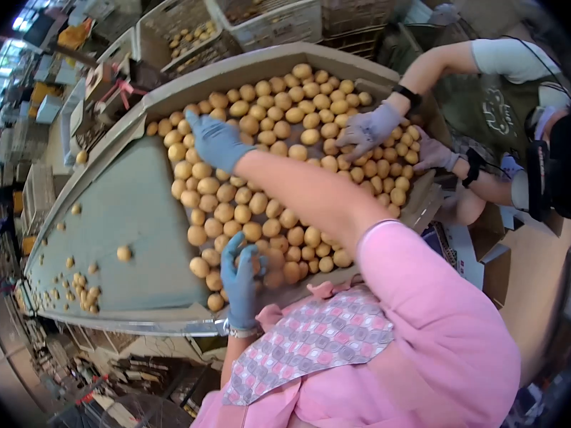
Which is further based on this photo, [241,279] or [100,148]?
[100,148]

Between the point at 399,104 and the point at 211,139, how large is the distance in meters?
0.395

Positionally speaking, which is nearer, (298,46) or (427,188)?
(298,46)

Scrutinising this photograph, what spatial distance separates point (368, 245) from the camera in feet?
0.805

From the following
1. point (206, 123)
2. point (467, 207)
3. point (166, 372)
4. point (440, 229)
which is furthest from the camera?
point (166, 372)

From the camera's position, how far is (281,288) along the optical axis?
19.07 inches

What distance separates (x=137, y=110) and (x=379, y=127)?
22.20 inches

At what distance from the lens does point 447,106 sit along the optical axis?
54.8 centimetres

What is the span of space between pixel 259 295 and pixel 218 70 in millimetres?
525

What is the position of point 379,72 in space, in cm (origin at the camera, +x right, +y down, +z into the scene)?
(23.1, -34.9, 41.9)

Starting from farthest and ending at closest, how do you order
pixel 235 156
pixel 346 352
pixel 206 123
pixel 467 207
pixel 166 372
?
pixel 166 372 → pixel 467 207 → pixel 206 123 → pixel 235 156 → pixel 346 352

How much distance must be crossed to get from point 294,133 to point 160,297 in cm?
60.1

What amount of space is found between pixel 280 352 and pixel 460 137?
84.6 centimetres

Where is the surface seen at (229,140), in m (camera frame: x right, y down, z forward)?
(-0.099, -0.130, 0.364)

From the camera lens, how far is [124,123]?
1.330 feet

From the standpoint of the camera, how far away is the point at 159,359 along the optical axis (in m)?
1.681

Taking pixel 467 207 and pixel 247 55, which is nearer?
pixel 247 55

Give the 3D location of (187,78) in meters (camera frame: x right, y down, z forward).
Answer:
(-0.217, -0.305, 0.387)

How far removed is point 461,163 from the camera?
17.99 inches

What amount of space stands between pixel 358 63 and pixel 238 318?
24.47 inches

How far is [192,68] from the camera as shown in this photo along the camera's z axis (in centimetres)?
60.9

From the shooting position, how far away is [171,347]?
1.730m

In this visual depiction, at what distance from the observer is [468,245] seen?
0.767m
